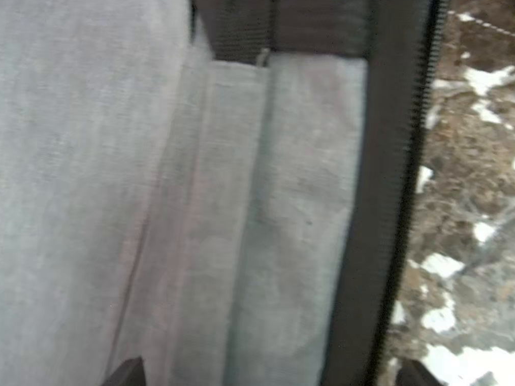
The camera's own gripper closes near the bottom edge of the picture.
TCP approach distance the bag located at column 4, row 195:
2.6 inches
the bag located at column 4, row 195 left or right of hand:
Left
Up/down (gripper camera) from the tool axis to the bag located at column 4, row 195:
Up
